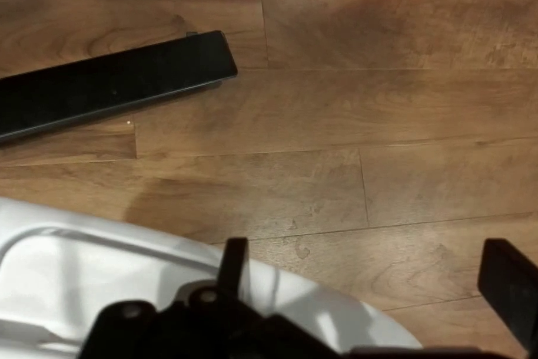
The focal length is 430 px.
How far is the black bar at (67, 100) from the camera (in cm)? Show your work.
True size ≈ 8.5 cm
Edge pixels: (58, 66), (73, 122)
Apparent size = √((73 - 58)² + (122 - 66)²) = 58 px
Depth = focal length × true size / apparent size = 430 × 8.5 / 58 = 63.0 cm
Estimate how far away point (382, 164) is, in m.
0.809
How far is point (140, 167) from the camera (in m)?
0.714
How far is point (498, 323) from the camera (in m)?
0.824
